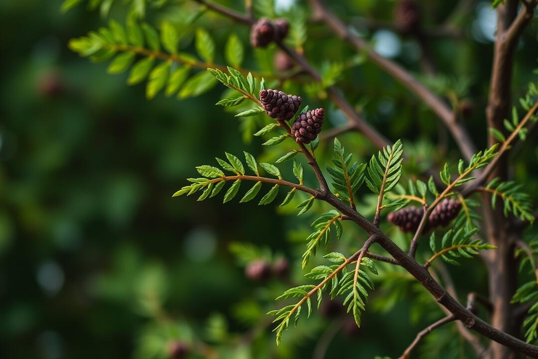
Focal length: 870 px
> Estimate the green leaf at <385, 168>'s real width, not how big it looks in the image. Report lengths in cm.
1.6
> Estimate the thin bare twig at <426, 333>'s real width, not how big it looks in the image. Report lengths in cm.
0.3
> What size is the brown seed cone at <279, 104> along its longest edge? Report lengths in cm.
1.8
> So how far is the green leaf at <385, 168> from the brown seed cone at <279, 104>? Report lengths in cm.
6.3
